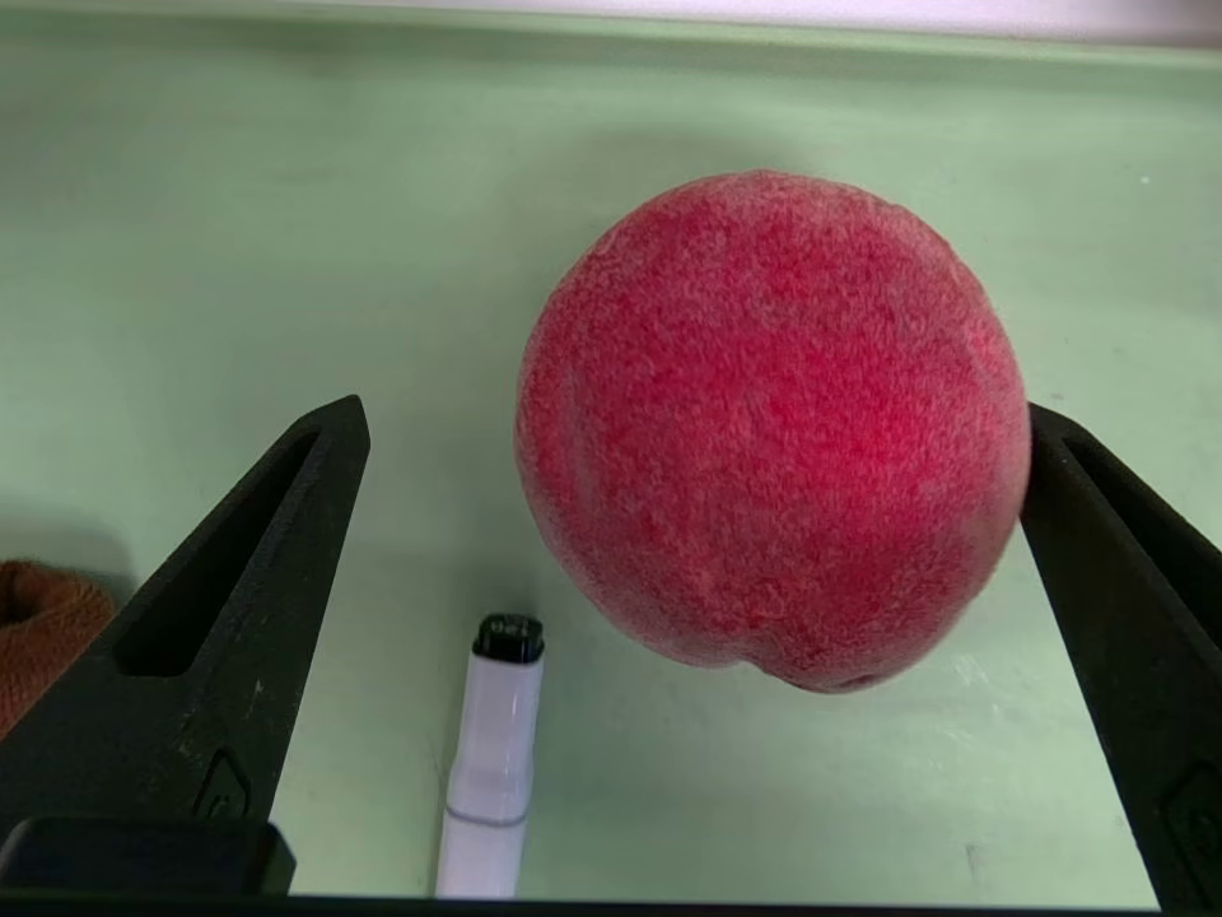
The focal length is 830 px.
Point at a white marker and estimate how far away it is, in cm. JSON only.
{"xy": [490, 778], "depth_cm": 15.5}
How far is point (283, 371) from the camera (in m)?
0.159
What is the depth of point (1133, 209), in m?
0.147
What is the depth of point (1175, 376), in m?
0.151
